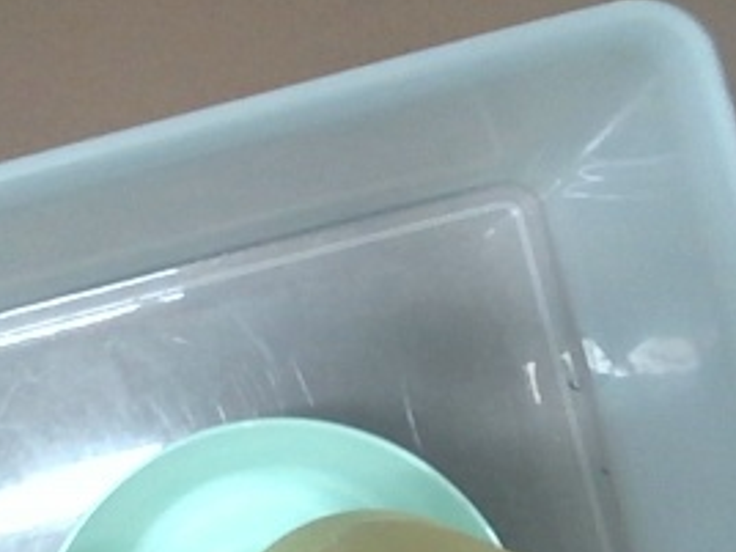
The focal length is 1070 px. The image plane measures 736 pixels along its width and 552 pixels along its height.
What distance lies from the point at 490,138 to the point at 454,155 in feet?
0.033

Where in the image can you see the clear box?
[693, 86]

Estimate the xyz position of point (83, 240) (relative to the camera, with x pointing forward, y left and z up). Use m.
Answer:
(0.251, 0.068, 0.008)

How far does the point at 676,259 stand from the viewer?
0.235 meters

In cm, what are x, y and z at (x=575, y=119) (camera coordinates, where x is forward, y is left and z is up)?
(25.5, -4.7, 3.5)

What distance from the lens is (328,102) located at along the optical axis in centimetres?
20.8

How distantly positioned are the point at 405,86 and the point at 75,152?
64 millimetres

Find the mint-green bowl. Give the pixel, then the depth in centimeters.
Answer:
(171, 550), 27.8 centimeters

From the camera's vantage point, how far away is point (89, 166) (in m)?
0.203

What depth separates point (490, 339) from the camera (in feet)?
0.992

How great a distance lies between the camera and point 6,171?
200 millimetres

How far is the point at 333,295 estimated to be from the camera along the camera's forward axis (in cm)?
30.0

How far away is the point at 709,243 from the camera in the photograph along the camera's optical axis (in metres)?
0.218

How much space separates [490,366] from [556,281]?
0.098 feet

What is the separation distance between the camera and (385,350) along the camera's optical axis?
11.78 inches

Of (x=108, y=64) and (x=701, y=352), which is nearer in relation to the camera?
(x=701, y=352)

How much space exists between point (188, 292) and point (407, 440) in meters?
0.074

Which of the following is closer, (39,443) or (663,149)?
(663,149)

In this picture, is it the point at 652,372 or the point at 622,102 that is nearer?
the point at 622,102
